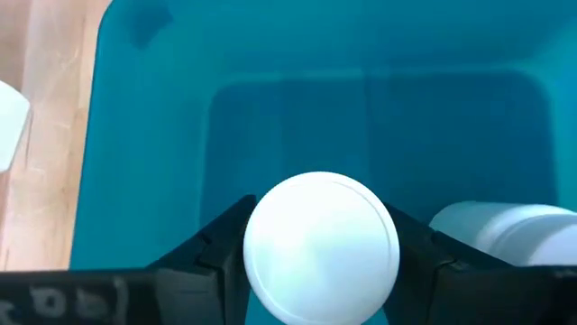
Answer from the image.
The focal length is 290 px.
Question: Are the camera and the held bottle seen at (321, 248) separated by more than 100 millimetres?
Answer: no

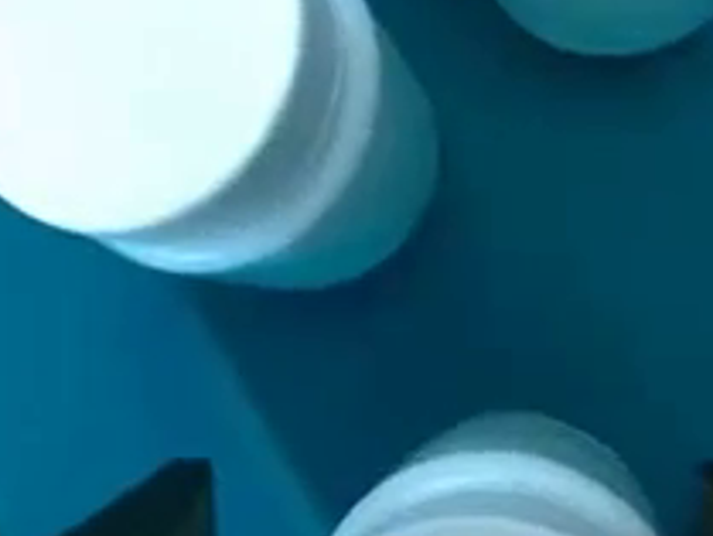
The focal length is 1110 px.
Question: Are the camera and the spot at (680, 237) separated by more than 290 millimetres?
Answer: no

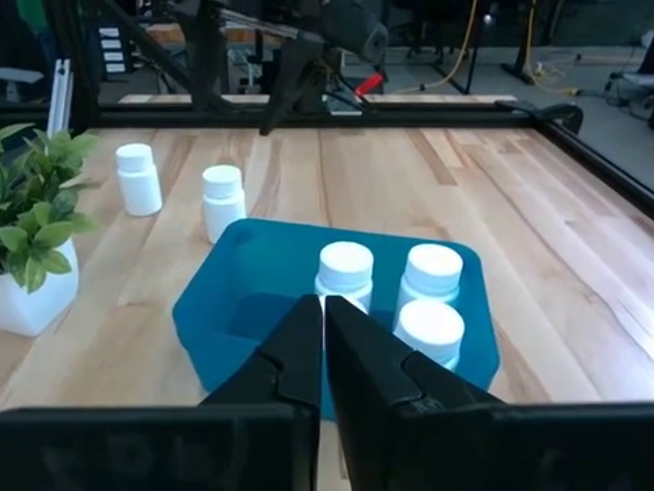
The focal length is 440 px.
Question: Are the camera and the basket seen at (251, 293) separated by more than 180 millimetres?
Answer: yes

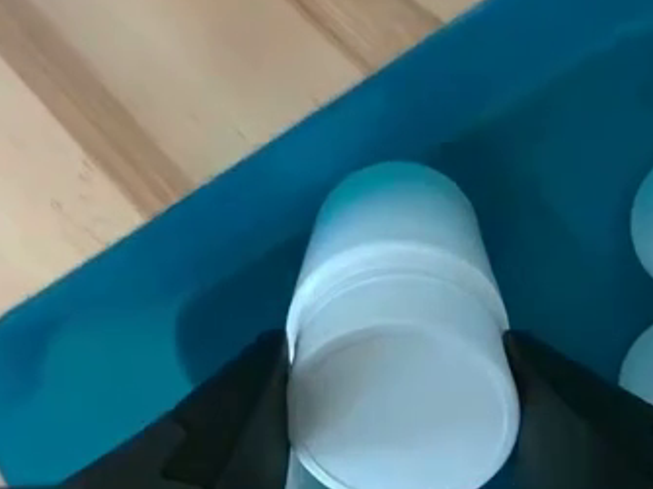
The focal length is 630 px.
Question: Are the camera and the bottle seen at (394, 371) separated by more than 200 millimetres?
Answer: no

